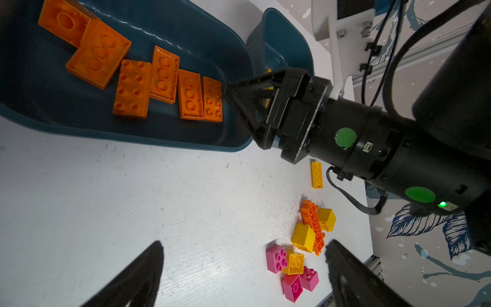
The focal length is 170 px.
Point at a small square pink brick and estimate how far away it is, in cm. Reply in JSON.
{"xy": [277, 261], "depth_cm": 30.5}
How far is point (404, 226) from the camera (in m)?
0.638
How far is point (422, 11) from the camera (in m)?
0.520
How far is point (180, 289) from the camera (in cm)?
21.7
